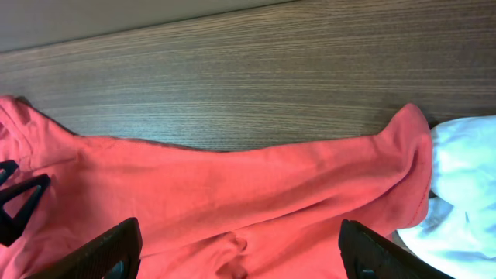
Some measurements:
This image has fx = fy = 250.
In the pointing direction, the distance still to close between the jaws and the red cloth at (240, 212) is 0.135 metres.
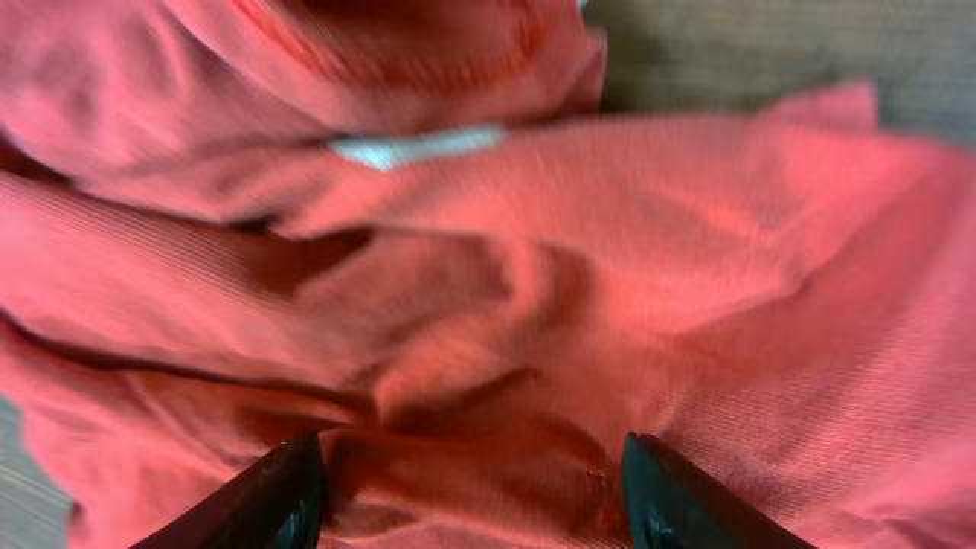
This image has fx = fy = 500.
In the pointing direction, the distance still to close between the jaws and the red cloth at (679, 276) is 0.009 metres.
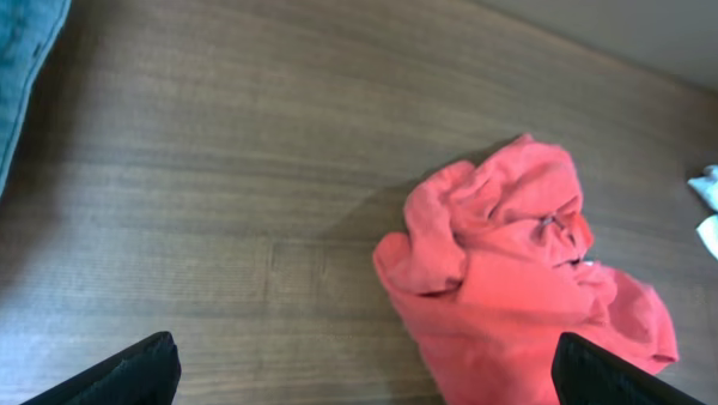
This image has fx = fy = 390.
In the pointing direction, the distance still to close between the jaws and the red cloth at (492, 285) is 0.131 metres.
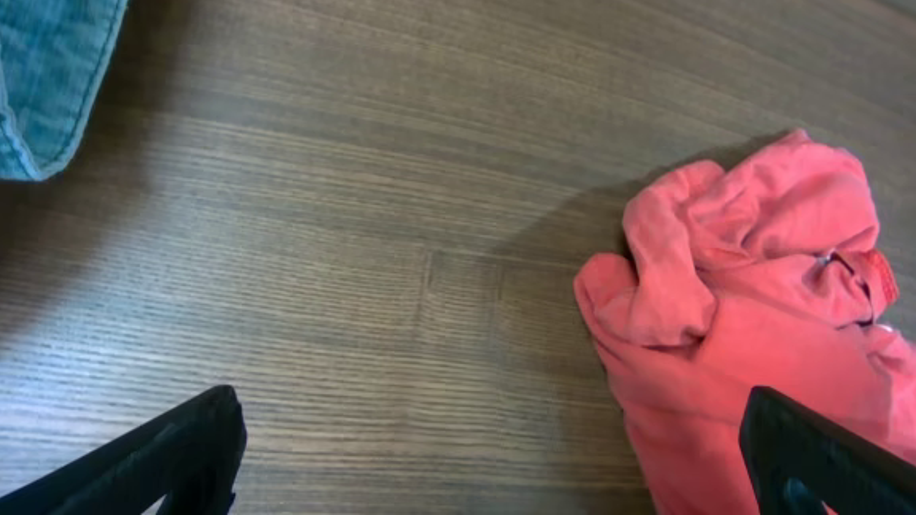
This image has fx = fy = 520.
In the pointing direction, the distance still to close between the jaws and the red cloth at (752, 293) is 0.129 metres.
